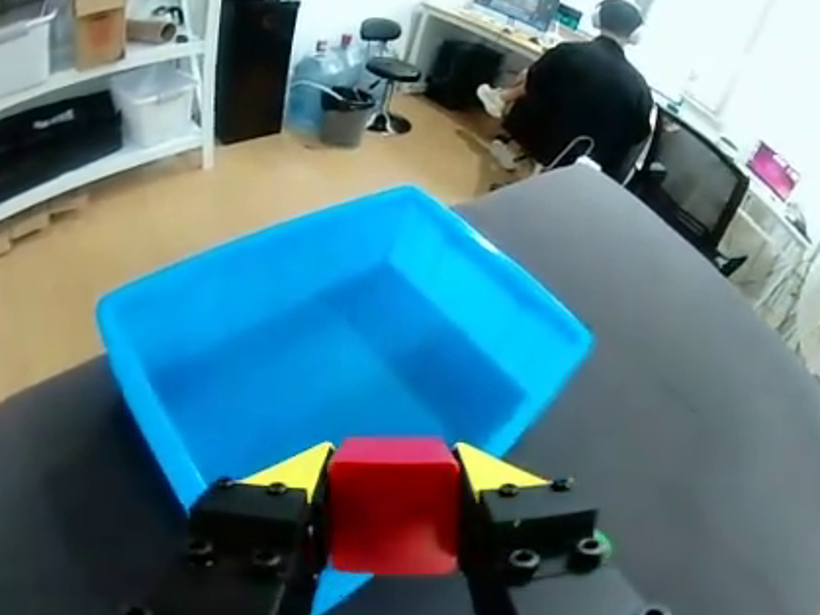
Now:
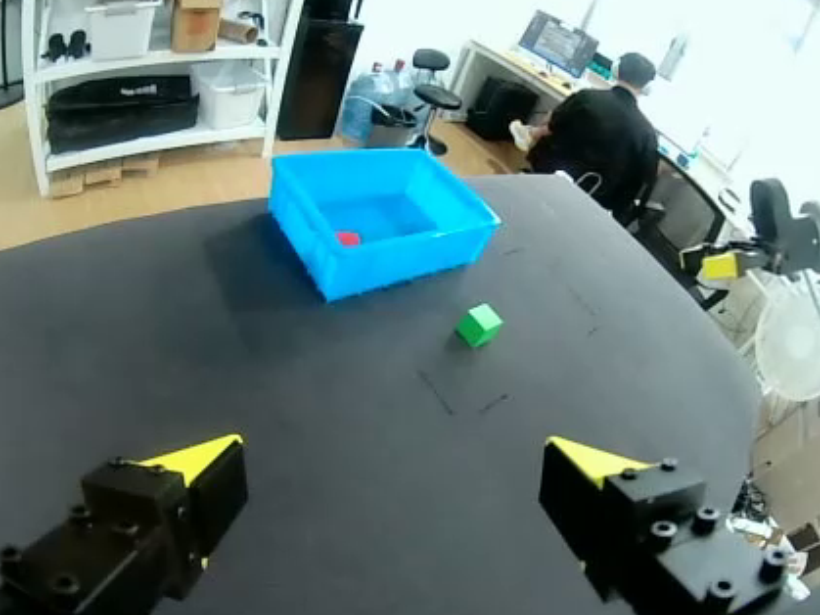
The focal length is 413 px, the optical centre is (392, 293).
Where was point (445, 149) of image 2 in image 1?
[408, 126]
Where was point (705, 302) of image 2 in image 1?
[723, 271]
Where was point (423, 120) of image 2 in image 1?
[380, 97]
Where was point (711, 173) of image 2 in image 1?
[700, 120]
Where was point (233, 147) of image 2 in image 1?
[170, 164]
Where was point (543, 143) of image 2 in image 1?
[519, 108]
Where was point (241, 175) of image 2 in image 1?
[186, 195]
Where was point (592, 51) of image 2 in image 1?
[556, 2]
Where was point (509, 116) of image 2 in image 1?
[475, 80]
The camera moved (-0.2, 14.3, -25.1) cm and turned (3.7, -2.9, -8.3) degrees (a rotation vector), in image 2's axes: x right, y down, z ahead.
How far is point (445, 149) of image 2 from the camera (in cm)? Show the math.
Match in image 1: (408, 126)
Lens distortion: too large to triangulate
Depth ≈ 256.5 cm
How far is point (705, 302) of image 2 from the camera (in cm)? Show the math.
Match in image 1: (723, 271)
Lens distortion: too large to triangulate
Depth ≈ 144.8 cm
